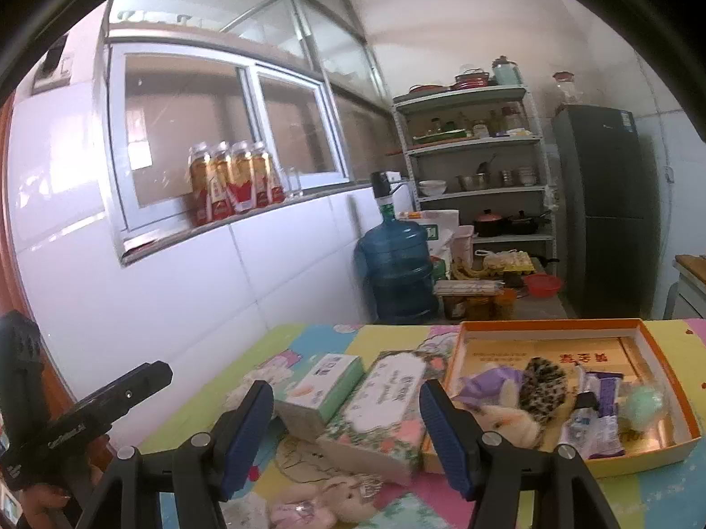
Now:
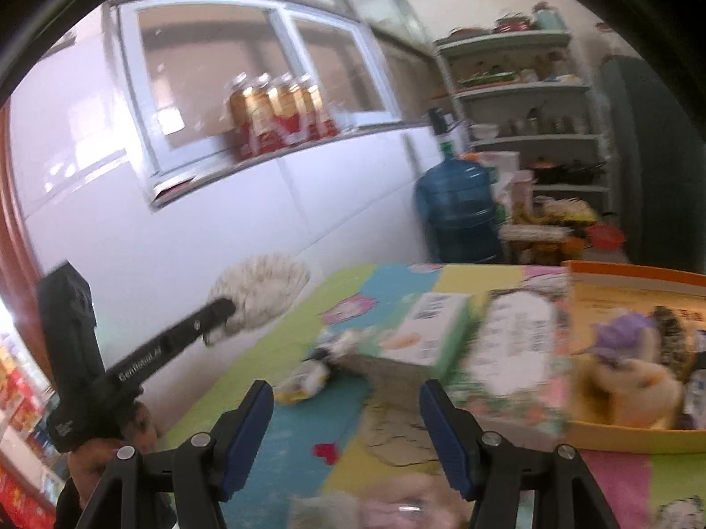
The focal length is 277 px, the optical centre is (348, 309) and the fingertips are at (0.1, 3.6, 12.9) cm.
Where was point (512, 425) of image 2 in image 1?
[368, 451]
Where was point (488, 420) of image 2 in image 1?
[351, 447]
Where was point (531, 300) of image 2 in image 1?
[409, 359]
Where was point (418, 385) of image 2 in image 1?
[312, 423]
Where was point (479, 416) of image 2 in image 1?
[345, 444]
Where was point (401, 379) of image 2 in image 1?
[301, 419]
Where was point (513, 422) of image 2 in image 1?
[369, 450]
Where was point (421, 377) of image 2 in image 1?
[314, 418]
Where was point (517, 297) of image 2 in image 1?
[399, 357]
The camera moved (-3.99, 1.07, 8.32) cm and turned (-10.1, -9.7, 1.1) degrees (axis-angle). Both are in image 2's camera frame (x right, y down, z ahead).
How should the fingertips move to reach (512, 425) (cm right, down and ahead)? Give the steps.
Same point in image 1: (368, 451)
Lens distortion: too large to triangulate
Estimated depth ≈ 12.6 cm
Right of the camera ≈ 9.3 cm
Down from the camera ≈ 6.5 cm
From the fingertips = (right, down, depth) - fingertips = (9.3, 6.5, 12.6) - (0.1, 3.6, 12.9) = (9.2, 2.9, -0.3) cm
If I closed now, would that point be between the fingertips? no
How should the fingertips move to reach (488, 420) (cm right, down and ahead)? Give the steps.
Same point in image 1: (351, 447)
Lens distortion: too large to triangulate
Estimated depth ≈ 13.6 cm
Right of the camera ≈ 8.1 cm
Down from the camera ≈ 6.4 cm
From the fingertips = (right, down, depth) - fingertips = (8.1, 6.4, 13.6) - (0.1, 3.6, 12.9) = (8.0, 2.8, 0.7) cm
If I closed now, would that point be between the fingertips? no
